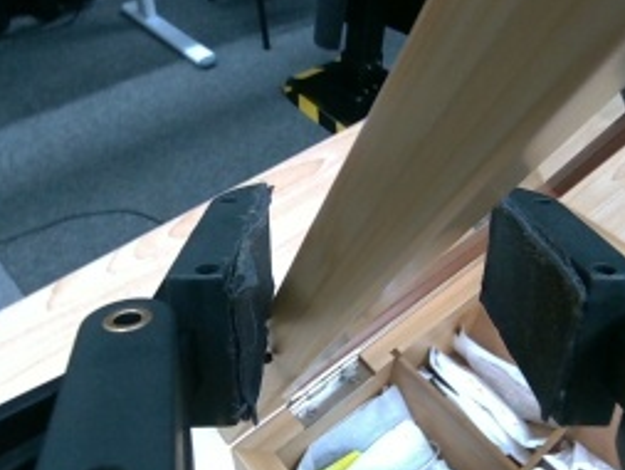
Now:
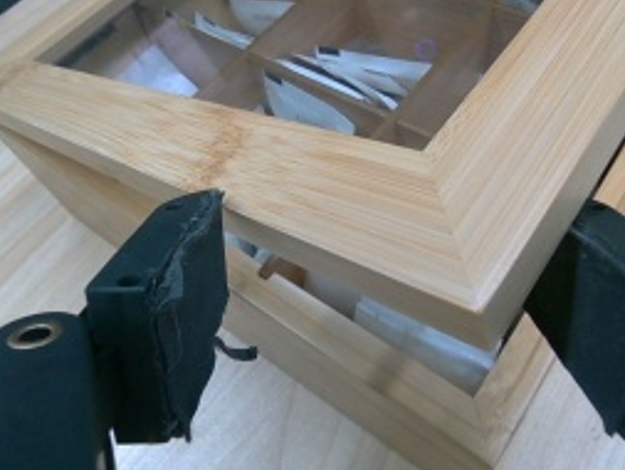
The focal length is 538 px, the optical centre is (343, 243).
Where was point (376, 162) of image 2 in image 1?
out of view
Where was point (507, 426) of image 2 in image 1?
out of view
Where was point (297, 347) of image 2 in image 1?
out of view
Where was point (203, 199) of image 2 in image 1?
on the gripper
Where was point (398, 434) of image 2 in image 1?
out of view
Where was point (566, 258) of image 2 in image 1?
on the gripper
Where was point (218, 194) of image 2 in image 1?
on the gripper
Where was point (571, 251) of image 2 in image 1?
on the gripper
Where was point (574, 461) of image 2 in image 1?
out of view
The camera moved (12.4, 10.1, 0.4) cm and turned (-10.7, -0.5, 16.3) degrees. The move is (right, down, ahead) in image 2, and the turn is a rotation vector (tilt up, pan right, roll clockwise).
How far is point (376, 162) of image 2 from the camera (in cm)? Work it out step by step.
Match in image 1: out of view, so can't triangulate
Depth by eye: about 10.3 cm
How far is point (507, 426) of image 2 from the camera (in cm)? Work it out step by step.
Match in image 1: out of view, so can't triangulate
Depth by eye: about 12.9 cm
